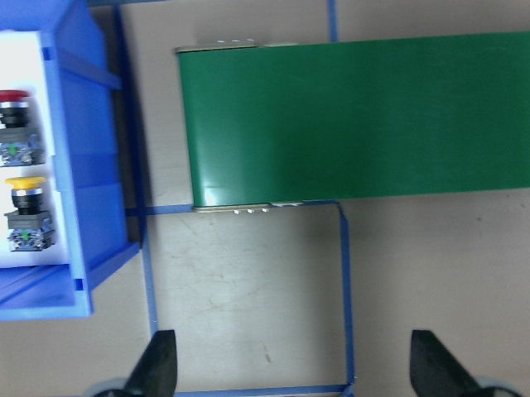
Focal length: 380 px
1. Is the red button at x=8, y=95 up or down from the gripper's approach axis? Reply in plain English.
In the tool frame, pointing straight at the red button at x=8, y=95 requires the gripper to move up.
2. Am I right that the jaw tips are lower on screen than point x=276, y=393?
No.
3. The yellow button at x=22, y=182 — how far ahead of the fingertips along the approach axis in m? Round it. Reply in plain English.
The yellow button at x=22, y=182 lies ahead of the gripper tips, along the gripper axis, by 0.24 m.
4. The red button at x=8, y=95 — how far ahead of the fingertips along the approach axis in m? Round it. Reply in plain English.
The red button at x=8, y=95 lies ahead of the gripper tips, along the gripper axis, by 0.24 m.
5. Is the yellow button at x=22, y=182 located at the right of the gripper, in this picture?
no
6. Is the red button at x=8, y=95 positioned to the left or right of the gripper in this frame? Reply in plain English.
In this image, the red button at x=8, y=95 sits on the gripper's left.
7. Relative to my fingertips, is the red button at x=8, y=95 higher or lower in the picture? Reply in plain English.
In the picture, the red button at x=8, y=95 appears higher than the fingertips.
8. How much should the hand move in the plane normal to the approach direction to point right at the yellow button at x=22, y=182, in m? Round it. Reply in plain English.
In the gripper's frame, pointing the fingers straight at the yellow button at x=22, y=182 calls for a shift of 0.27 m left and 0.05 m up.
